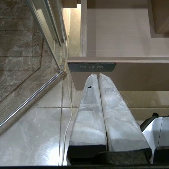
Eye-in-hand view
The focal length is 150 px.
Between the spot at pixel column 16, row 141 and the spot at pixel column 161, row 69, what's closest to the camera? spot at pixel column 161, row 69
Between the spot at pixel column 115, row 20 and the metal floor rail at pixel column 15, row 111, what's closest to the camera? spot at pixel column 115, row 20
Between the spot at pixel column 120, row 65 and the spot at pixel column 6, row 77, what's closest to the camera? spot at pixel column 120, row 65
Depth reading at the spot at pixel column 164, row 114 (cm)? 69.5
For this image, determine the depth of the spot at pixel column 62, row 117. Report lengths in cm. 67.5
